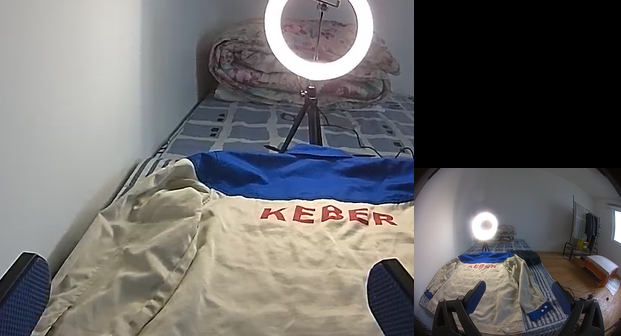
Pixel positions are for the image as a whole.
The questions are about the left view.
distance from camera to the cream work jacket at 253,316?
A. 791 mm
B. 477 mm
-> B. 477 mm
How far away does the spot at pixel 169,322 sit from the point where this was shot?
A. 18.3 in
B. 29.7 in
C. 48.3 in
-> A. 18.3 in
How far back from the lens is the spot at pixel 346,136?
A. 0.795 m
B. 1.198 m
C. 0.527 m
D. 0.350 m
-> B. 1.198 m
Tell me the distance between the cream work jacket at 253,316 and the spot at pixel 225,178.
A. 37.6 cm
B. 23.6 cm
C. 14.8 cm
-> A. 37.6 cm
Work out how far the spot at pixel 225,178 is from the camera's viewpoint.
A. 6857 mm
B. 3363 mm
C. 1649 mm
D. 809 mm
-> D. 809 mm
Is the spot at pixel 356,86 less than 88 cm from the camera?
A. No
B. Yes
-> A. No
